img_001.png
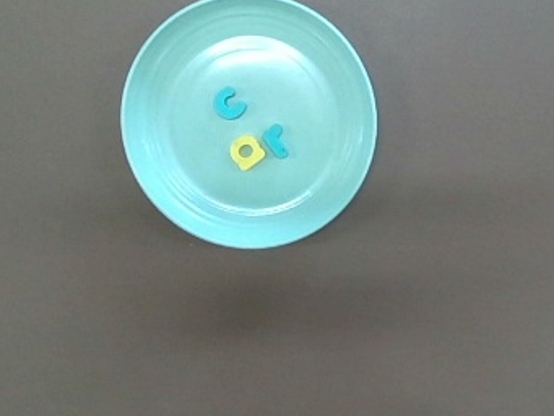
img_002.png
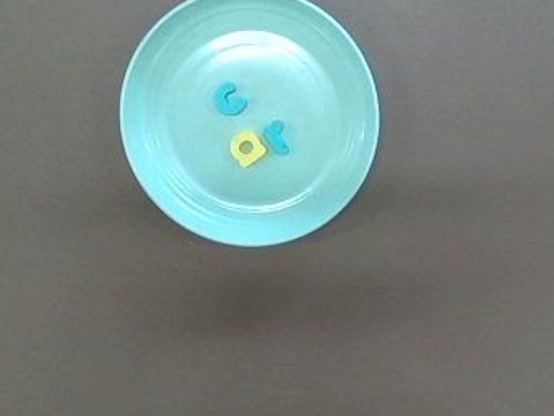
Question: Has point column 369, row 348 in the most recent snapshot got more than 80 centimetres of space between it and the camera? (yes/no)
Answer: no

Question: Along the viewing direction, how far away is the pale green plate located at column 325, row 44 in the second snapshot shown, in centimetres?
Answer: 47.6 centimetres

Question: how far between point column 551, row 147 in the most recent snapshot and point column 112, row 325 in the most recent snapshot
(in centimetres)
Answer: 39.4 centimetres

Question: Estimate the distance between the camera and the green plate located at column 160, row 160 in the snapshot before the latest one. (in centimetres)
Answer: 50.8 centimetres

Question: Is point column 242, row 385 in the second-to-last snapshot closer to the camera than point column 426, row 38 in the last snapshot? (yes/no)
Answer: no

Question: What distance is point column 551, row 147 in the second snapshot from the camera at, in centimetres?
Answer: 49.3 centimetres

